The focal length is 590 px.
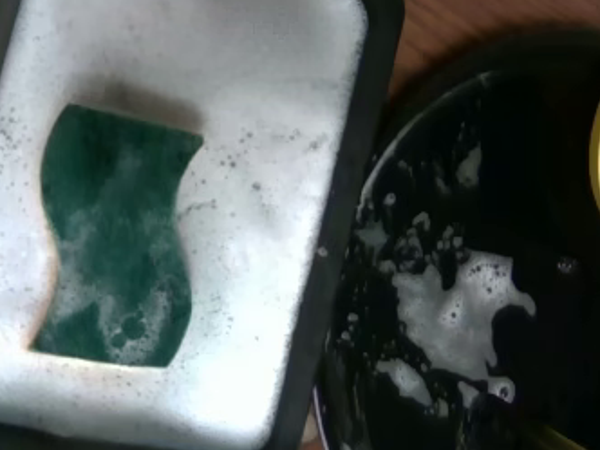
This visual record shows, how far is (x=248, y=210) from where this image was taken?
0.305 metres

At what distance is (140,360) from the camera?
270 mm

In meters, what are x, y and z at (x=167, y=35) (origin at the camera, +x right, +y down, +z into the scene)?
(-0.067, -0.095, 0.286)

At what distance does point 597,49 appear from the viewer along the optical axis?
14.99 inches

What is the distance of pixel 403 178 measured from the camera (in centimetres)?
34.6

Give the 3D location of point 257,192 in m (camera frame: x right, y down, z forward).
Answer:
(-0.023, -0.017, 0.306)

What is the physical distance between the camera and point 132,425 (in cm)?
28.6

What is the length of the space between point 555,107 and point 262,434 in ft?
0.868

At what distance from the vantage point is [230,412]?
306mm

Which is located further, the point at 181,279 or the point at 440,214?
the point at 440,214

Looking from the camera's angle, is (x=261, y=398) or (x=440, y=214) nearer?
(x=261, y=398)

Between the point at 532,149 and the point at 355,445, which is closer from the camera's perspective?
the point at 355,445

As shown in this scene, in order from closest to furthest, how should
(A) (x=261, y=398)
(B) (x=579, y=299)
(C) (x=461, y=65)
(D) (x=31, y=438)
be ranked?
(D) (x=31, y=438), (A) (x=261, y=398), (C) (x=461, y=65), (B) (x=579, y=299)

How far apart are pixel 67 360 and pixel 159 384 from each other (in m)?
0.047

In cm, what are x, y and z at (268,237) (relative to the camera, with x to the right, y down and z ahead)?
(-1.7, 0.7, 30.9)

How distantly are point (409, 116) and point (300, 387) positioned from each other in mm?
162

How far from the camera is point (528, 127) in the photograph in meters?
0.377

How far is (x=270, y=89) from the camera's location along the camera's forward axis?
0.306m

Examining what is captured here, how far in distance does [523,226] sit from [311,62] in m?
0.169

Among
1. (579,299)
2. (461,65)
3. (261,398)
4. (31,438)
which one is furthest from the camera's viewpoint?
(579,299)

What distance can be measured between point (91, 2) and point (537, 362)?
33.4 centimetres

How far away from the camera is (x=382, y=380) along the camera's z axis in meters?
0.346

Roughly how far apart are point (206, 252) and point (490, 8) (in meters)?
0.231
